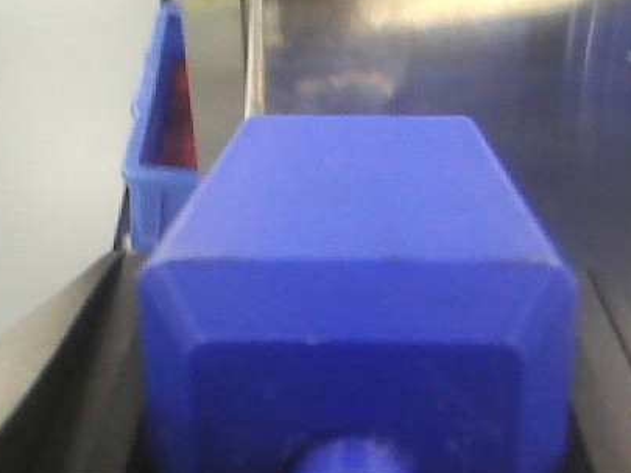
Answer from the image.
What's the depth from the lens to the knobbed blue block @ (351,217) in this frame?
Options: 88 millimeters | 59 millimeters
88 millimeters
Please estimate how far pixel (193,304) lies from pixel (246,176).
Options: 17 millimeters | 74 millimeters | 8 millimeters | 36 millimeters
36 millimeters
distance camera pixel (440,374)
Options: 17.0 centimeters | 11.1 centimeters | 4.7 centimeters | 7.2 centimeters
7.2 centimeters
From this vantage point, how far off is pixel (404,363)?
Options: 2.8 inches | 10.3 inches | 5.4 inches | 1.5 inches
2.8 inches
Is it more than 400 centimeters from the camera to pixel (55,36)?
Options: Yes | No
No
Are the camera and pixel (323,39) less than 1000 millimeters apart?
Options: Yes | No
Yes
